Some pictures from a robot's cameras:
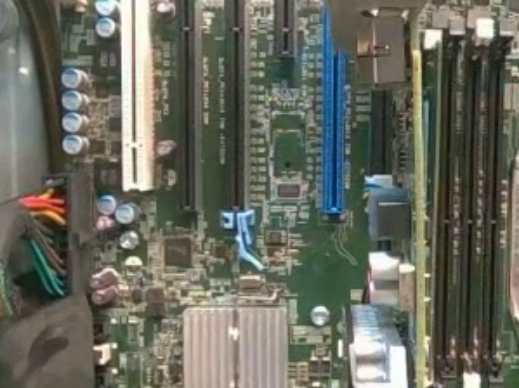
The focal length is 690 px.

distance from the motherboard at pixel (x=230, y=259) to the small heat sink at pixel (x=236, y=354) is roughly 0.04 meters
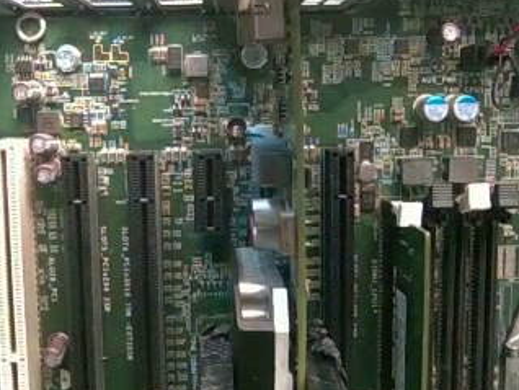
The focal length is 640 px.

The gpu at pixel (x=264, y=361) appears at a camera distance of 0.14 meters.
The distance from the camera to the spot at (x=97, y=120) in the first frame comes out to 0.30 meters.
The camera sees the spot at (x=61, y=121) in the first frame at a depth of 0.30 meters.
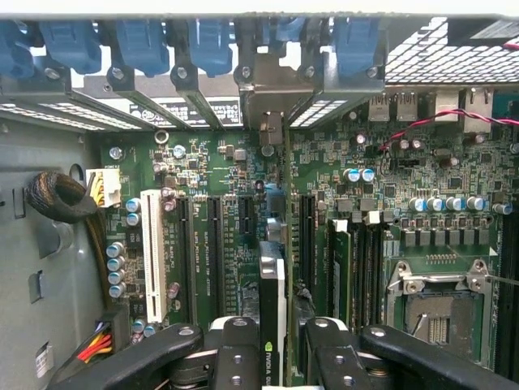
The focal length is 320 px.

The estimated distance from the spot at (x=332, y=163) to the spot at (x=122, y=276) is 0.16 meters.
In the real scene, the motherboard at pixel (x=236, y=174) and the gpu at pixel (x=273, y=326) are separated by 0.10 meters, point to point.
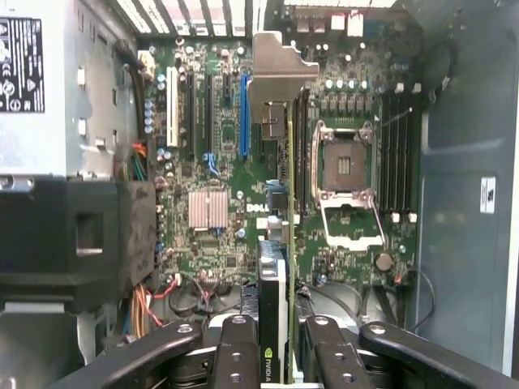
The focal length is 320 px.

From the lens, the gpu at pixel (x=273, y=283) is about 0.12 meters away.
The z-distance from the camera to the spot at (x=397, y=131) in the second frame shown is 0.21 meters.
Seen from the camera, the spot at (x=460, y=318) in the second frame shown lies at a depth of 0.22 meters.
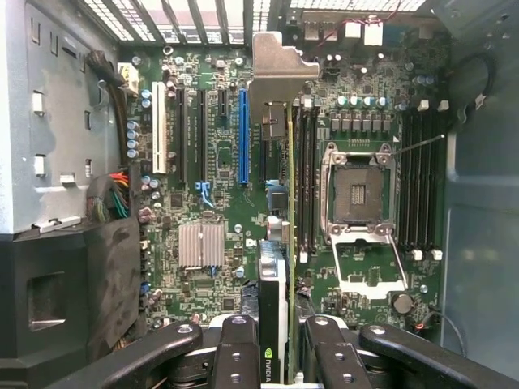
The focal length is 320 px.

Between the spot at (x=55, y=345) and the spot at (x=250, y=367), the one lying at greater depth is the spot at (x=55, y=345).
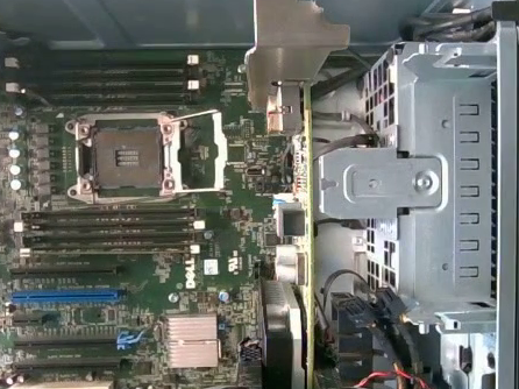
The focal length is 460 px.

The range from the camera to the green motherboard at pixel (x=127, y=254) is 0.39 meters.
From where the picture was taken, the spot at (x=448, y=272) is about 0.32 meters away.
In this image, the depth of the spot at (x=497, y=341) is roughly 0.25 meters.
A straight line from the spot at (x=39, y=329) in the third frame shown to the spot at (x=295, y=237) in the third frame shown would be 0.15 meters long.
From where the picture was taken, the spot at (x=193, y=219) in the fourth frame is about 0.36 meters away.
